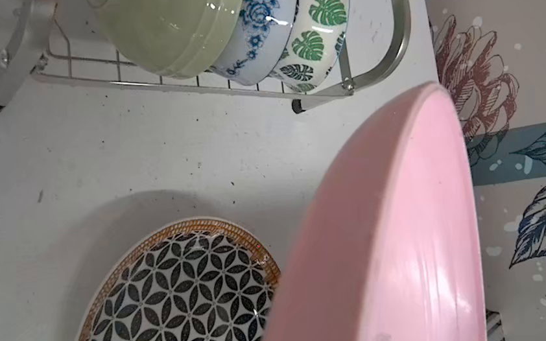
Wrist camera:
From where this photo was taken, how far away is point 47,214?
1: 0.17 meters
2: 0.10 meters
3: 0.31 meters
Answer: 3
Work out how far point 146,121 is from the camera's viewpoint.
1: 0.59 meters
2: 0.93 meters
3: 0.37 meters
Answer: 3
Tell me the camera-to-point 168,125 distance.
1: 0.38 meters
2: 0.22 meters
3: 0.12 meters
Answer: 1
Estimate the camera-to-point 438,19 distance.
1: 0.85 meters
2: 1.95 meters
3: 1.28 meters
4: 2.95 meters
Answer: 1
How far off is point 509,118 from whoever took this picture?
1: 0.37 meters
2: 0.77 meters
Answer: 2
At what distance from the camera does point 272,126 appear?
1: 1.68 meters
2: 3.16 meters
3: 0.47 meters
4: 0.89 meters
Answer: 3
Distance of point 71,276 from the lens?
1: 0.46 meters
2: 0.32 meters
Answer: 2
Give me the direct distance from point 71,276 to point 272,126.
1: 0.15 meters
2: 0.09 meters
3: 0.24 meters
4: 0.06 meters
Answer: 3
